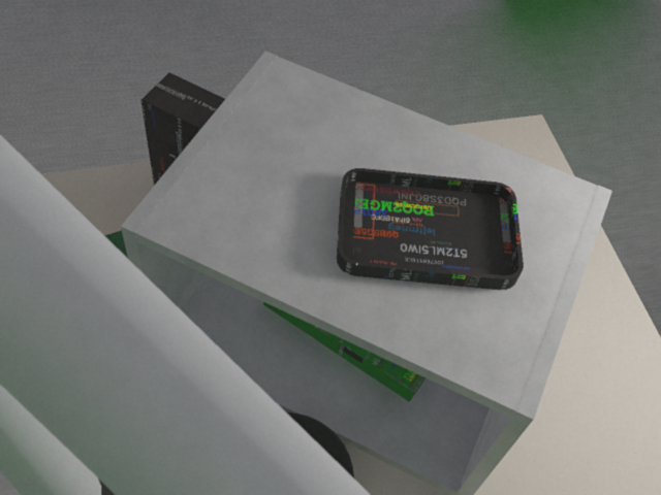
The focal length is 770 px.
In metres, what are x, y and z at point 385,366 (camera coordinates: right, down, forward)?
(0.067, 0.145, 0.938)

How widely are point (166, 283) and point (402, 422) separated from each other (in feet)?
1.076

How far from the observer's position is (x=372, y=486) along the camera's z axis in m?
0.901

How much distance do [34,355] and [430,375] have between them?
0.539 m

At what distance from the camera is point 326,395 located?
3.095ft

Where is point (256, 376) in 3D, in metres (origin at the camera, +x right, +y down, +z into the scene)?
(-0.091, 0.160, 0.949)

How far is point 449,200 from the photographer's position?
0.824 m

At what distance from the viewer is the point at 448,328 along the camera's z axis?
0.737 metres

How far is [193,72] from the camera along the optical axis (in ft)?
8.467

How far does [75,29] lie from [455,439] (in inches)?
87.91

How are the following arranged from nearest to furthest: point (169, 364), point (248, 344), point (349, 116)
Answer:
point (169, 364) → point (349, 116) → point (248, 344)

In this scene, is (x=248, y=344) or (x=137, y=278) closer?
(x=137, y=278)

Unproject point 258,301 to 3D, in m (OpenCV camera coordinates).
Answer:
(-0.094, 0.071, 1.010)

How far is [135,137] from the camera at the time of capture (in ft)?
7.859

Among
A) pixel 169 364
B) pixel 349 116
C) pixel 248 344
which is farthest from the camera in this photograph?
pixel 248 344

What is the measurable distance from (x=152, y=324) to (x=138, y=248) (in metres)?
0.583

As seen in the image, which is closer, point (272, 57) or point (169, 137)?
point (272, 57)

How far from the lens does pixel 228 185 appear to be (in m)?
0.812

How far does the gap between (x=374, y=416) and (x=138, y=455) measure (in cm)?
73.9

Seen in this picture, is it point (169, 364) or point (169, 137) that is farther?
point (169, 137)

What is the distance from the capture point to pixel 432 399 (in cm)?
95.3

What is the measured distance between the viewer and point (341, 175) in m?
0.833

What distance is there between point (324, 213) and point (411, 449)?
314 millimetres
